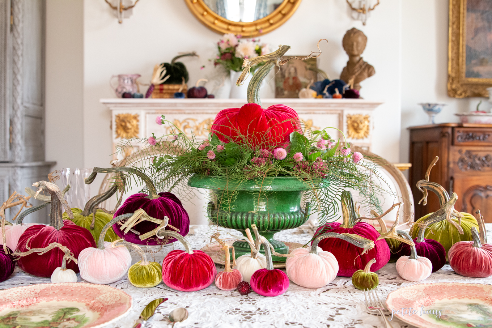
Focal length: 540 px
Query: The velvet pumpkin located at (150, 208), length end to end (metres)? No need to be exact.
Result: 0.23 m
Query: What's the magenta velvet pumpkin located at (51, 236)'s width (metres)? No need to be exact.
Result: 0.17 m
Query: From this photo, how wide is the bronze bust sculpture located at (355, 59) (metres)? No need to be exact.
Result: 0.16 m
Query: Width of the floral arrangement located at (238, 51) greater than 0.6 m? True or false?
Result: False
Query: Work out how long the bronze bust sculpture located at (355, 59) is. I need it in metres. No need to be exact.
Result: 0.42 m
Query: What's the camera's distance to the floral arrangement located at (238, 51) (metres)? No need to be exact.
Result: 3.44 m
